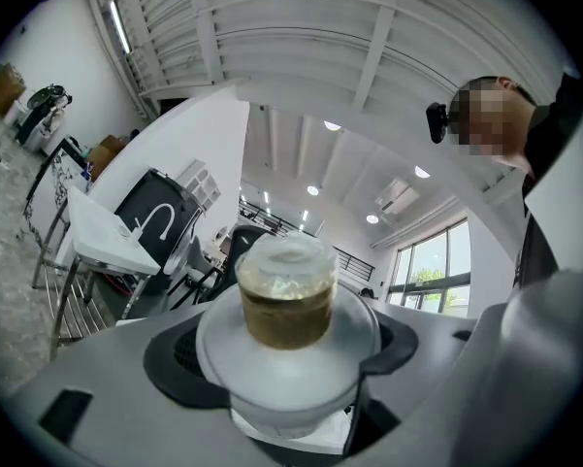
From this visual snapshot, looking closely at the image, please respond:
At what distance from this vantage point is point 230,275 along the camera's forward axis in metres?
0.869

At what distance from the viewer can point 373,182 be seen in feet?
16.589

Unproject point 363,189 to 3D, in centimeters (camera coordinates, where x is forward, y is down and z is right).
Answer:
(562.8, -179.8, 299.7)

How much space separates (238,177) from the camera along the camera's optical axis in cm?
374.6

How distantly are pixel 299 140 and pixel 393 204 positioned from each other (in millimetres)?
4403

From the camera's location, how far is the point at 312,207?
707.9cm

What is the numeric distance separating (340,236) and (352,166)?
3068 millimetres

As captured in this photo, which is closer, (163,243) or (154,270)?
(154,270)

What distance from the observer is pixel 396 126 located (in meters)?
1.016

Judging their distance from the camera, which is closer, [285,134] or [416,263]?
[416,263]

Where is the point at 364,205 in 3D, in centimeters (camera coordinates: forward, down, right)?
(618.9, -125.1, 329.1)

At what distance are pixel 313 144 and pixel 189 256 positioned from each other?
5.903 m

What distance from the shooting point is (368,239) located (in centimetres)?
658.0

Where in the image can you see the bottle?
(287, 305)

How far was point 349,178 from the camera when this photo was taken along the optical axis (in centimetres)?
560.7

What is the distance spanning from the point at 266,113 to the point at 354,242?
6659 mm

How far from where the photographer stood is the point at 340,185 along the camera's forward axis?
6.167 metres

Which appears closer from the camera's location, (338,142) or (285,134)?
(338,142)
